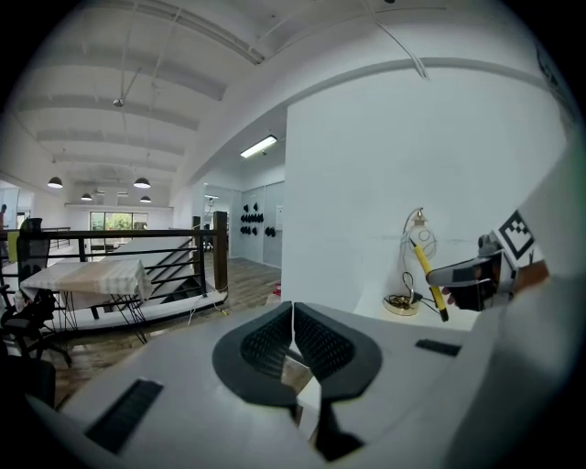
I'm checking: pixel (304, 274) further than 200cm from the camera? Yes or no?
No
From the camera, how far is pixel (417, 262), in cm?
Maybe 51cm.
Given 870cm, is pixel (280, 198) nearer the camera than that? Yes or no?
Yes
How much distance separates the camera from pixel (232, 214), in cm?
About 454cm from the camera.
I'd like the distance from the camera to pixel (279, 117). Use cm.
Roughly 113cm from the viewpoint.
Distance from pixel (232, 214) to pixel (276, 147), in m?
About 2.65m, straight-line.
